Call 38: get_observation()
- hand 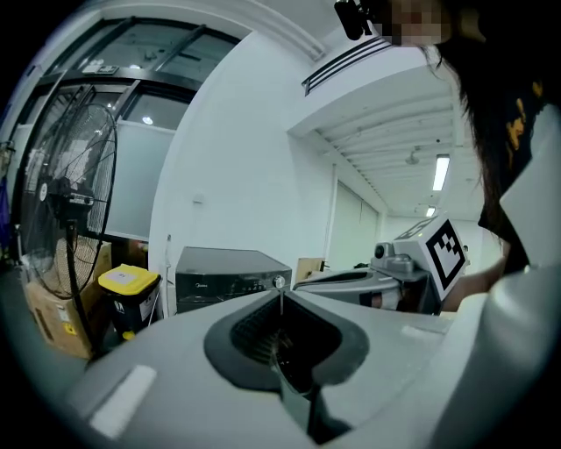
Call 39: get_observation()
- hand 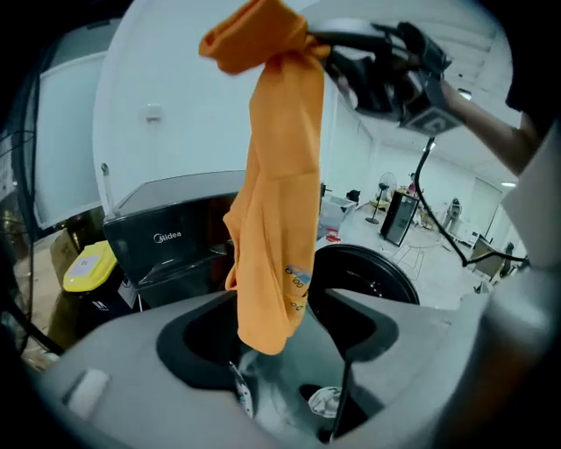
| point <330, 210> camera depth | 1.50 m |
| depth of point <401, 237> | 2.11 m |
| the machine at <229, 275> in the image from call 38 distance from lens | 0.52 m |
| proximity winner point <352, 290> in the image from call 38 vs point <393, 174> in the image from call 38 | point <352, 290> in the image from call 38 |
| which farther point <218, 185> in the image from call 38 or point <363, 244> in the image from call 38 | point <363, 244> in the image from call 38 |
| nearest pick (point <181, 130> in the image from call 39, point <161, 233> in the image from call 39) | point <161, 233> in the image from call 39 |
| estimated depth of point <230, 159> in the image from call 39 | 0.86 m |
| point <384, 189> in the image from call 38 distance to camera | 3.02 m |
